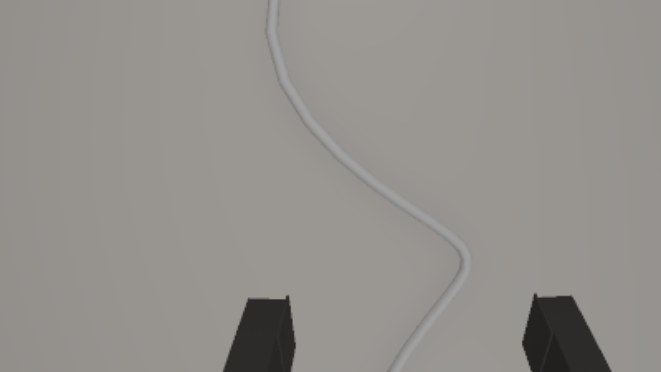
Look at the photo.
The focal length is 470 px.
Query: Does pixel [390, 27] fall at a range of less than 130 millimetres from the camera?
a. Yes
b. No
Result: b.
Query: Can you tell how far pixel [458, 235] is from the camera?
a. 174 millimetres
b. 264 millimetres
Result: a.
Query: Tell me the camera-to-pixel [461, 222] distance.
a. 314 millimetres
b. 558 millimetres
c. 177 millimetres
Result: c.
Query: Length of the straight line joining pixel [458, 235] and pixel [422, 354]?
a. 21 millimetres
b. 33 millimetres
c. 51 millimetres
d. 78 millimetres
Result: c.
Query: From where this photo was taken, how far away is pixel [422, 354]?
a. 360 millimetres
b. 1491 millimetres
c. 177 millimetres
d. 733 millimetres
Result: c.
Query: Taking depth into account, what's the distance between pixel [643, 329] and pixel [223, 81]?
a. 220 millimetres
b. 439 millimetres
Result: a.
